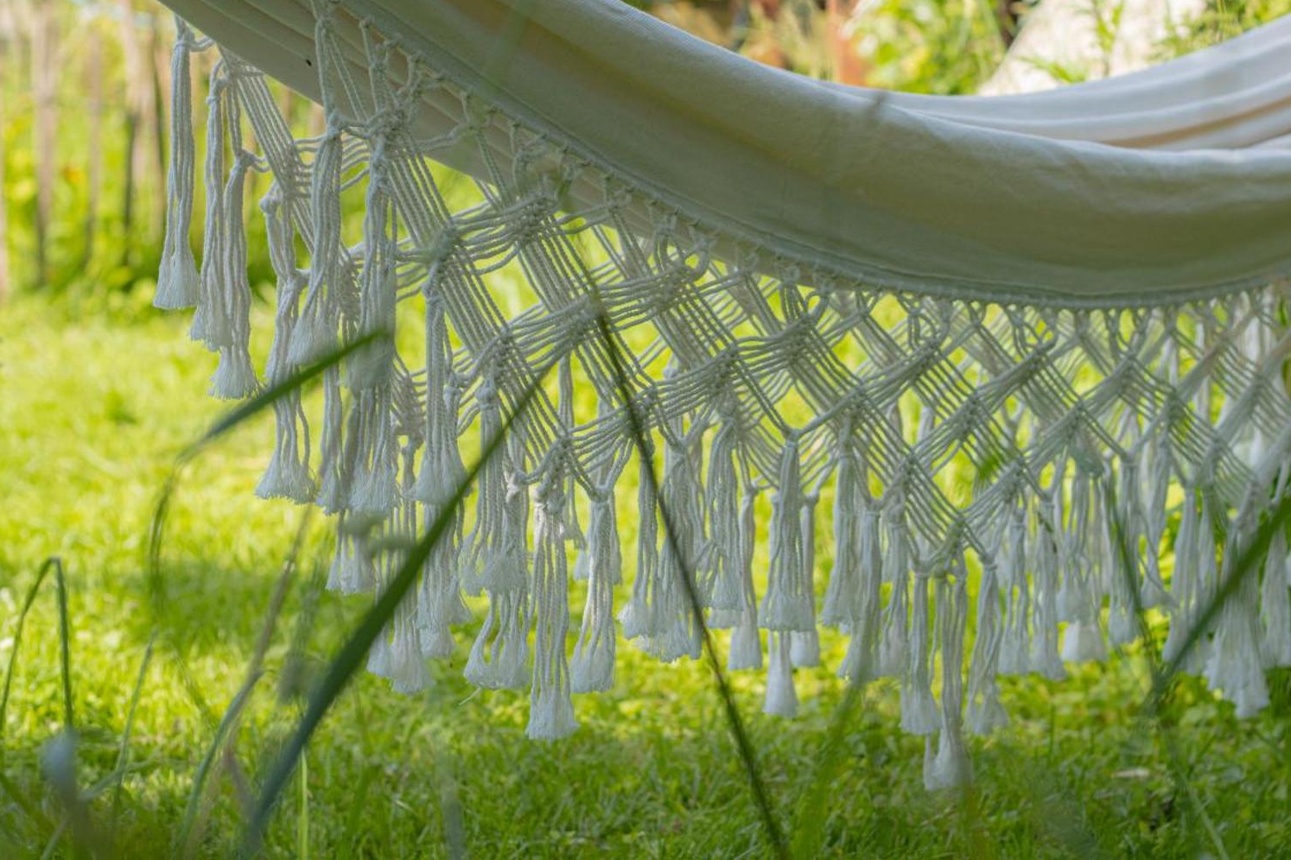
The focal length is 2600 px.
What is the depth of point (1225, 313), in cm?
275.7
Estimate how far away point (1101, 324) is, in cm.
272.1
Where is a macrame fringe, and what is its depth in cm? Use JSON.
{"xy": [738, 461], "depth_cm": 267.0}
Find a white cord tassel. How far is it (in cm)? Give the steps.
Location: (223, 247)
Endpoints: (219, 60), (226, 399)
Size in the image = √((226 − 219)² + (399 − 60)²) = 339 px
Physical size ≈ 31.4 cm
Depth = focal length × physical size ÷ size in the image = 2600 × 31.4 ÷ 339 = 240.8 cm
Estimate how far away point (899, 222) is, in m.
2.56
